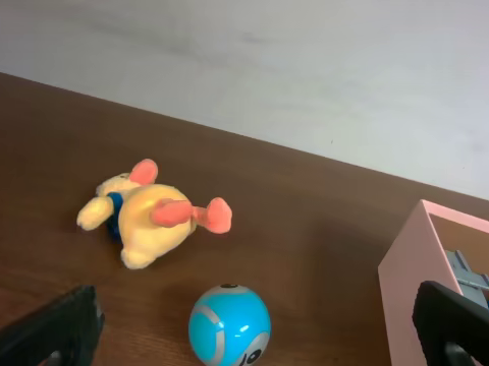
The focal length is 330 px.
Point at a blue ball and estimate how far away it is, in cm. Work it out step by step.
Pixel: (229, 318)
Edge pixels: (188, 325), (270, 325)
Apparent size = 270 - 188 = 82 px
True size ≈ 5.6 cm
Depth = focal length * true size / apparent size = 330 * 5.6 / 82 = 22.5 cm
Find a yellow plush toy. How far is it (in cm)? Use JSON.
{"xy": [148, 212], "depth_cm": 27.7}
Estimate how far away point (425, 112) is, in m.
0.581
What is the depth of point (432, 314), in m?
0.087
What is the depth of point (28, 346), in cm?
6.6
